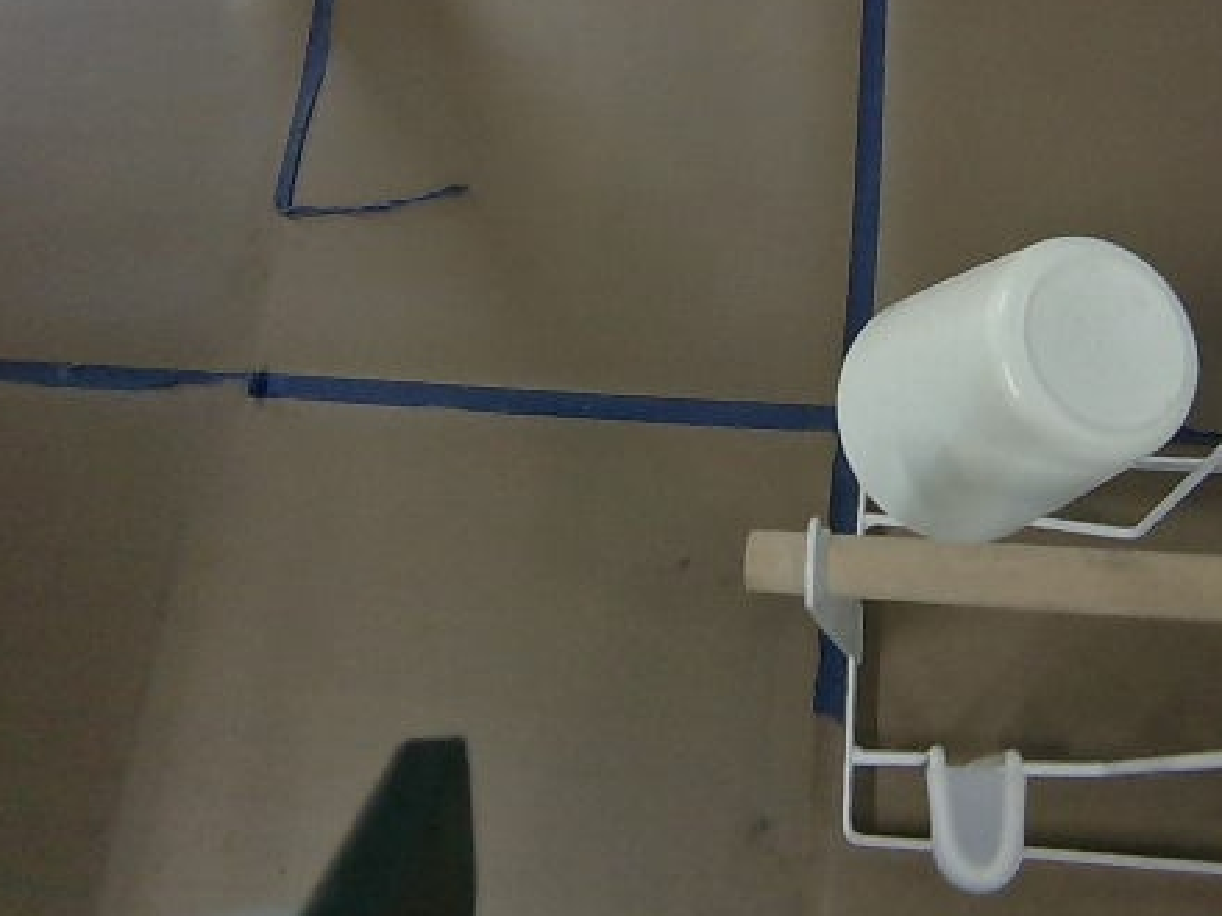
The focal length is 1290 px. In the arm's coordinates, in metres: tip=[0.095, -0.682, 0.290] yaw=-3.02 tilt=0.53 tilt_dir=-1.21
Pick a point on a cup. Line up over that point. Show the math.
Cup: at (995, 393)
Where the gripper would land: (932, 816)
Gap right in the picture ~ 0.026 m
Gap up in the picture ~ 0.089 m
Picture right, in the arm's axes = (cos(yaw), sin(yaw)) = (cos(-3.02), sin(-3.02)) = (-0.993, -0.121)
Picture up, in the arm's axes = (-sin(yaw), cos(yaw)) = (0.121, -0.993)
Move = gap right * picture right + gap up * picture up = 0.026 * (-0.993, -0.121) + 0.089 * (0.121, -0.993) = (-0.015, -0.092) m
Target = tip + move = (0.095, -0.682) + (-0.015, -0.092) = (0.080, -0.774) m
Distance to move = sqrt((-0.015)**2 + (-0.092)**2) = 0.093 m
Lined up before moving (within 0.02 m)? 0.093 >= 0.02, so no
